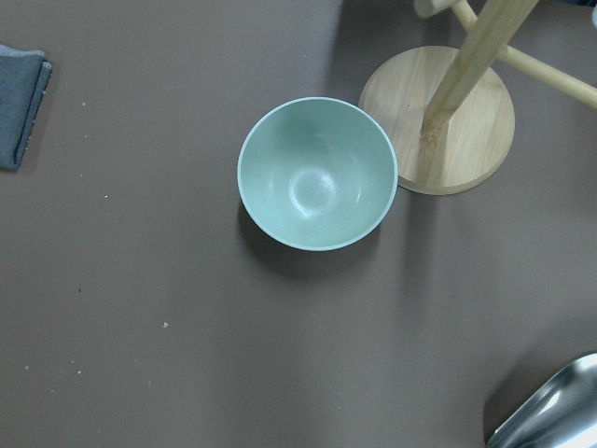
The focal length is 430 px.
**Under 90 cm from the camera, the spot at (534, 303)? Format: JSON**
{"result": true}

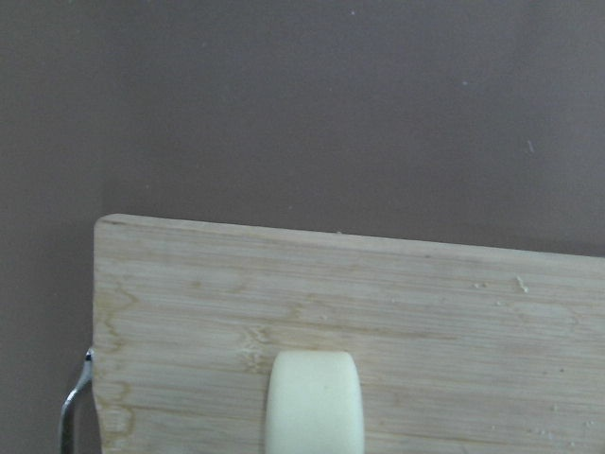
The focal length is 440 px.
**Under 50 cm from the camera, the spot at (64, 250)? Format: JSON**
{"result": true}

